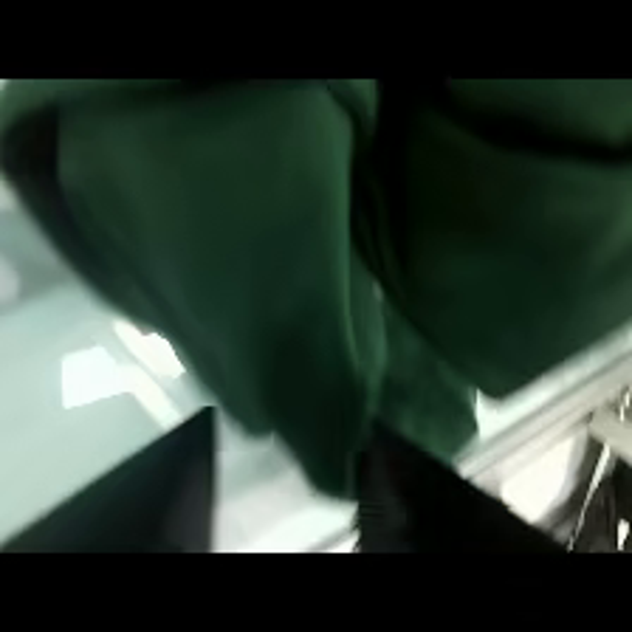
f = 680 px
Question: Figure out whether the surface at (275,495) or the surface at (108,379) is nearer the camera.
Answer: The surface at (108,379).

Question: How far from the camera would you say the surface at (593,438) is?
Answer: 469 millimetres.

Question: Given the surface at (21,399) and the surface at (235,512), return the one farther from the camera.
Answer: The surface at (235,512).

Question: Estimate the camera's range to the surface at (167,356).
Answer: 210 millimetres.

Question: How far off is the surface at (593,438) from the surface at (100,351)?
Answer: 388 millimetres.

